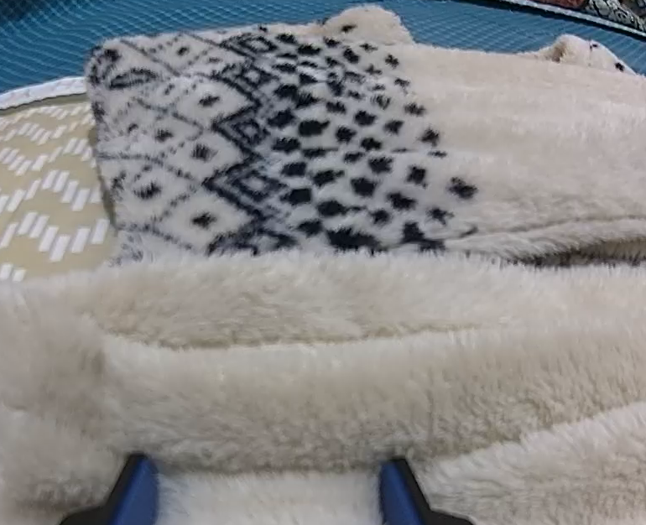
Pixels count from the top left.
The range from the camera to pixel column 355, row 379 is 0.106 m.
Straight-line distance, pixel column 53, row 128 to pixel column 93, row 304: 0.181 m.
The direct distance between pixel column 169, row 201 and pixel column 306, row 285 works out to 0.055 m.
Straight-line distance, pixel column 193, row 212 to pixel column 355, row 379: 0.069 m.
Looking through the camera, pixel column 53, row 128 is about 0.241 m away.
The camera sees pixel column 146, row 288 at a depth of 0.112 m.
